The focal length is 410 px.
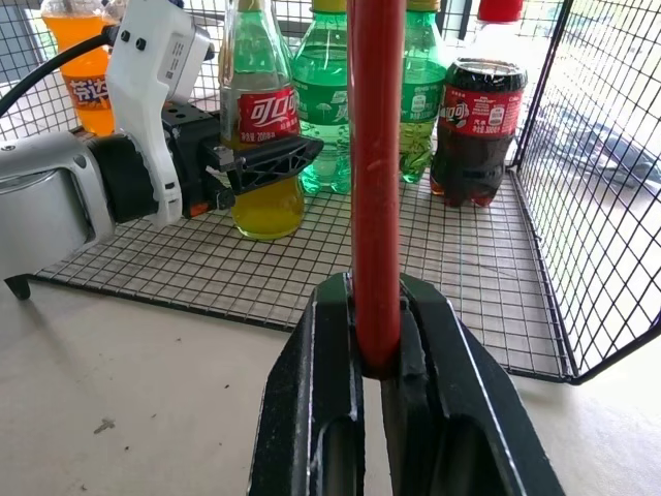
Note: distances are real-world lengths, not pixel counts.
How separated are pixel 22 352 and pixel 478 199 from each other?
0.335 m

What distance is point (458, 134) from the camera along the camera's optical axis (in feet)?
1.023

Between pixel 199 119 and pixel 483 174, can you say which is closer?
pixel 199 119

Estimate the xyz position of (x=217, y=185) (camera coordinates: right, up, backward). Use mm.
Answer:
(-66, 37, -240)

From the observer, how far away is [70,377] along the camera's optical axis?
8.26 inches

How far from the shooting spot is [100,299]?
0.254 m

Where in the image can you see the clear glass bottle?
(258, 113)

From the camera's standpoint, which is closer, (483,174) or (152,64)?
(152,64)

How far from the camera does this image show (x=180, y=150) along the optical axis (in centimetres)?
22.6

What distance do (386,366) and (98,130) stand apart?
466 mm

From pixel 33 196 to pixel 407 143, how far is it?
27.1 cm

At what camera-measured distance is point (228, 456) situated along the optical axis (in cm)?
18.2

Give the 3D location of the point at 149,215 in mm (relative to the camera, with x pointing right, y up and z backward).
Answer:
(-106, 19, -239)

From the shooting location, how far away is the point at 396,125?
0.207 feet

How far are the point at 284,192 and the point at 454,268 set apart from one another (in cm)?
13.2

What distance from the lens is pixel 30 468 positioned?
0.570ft

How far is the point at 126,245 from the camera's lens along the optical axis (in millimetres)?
294

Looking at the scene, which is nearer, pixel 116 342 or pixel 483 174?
pixel 116 342
